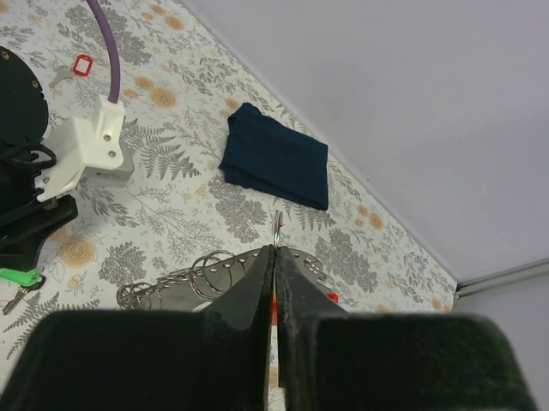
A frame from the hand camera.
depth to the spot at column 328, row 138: 0.781 m
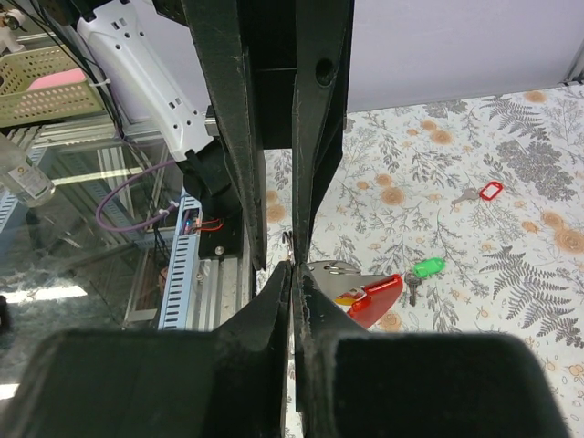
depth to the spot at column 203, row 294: 0.526 m
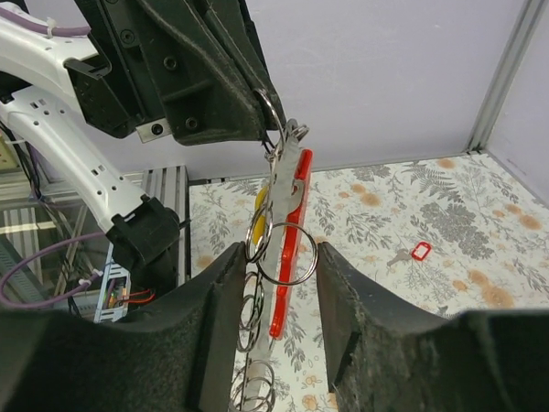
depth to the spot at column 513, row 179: 0.767 m
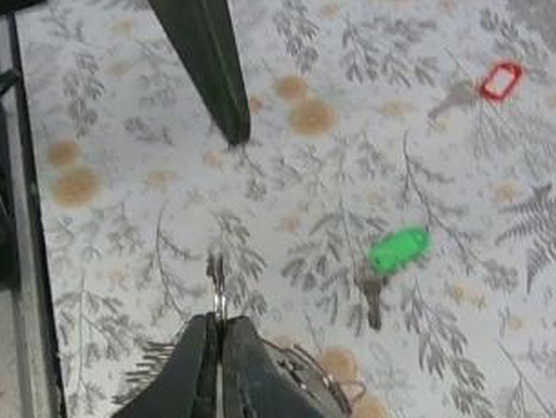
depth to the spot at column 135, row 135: 0.599 m
